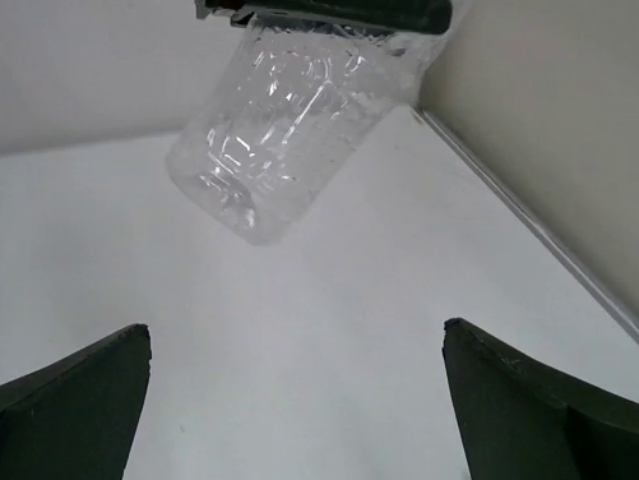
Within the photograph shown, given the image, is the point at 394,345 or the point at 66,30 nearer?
the point at 394,345

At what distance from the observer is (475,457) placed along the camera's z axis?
0.389ft

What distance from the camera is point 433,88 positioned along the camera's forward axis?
907mm

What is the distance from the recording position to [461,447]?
1.428 feet

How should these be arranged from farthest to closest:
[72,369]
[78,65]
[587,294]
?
[78,65] > [587,294] > [72,369]

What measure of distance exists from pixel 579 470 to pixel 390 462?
1.254ft

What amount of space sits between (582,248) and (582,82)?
0.208 metres

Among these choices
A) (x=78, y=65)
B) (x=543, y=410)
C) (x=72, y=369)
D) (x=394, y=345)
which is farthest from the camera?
(x=78, y=65)

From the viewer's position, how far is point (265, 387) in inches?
18.14

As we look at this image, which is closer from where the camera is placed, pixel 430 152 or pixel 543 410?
pixel 543 410

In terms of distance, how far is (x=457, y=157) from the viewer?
771 millimetres

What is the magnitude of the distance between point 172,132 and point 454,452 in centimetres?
57.9

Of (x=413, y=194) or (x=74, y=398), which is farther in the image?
(x=413, y=194)

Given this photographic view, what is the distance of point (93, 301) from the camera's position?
20.18 inches

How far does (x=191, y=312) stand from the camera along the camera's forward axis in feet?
1.693

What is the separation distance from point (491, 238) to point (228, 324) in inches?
13.84

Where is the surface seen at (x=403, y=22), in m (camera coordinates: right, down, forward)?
(0.032, -0.083, 0.197)

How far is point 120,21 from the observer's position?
646 millimetres

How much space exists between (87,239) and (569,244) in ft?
2.012

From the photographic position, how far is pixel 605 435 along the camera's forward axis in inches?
2.61

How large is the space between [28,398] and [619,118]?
0.656 m

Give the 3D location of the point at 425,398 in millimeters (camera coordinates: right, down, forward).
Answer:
(100, 149, 467)

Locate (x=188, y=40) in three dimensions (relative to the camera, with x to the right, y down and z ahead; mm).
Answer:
(-178, -269, 692)
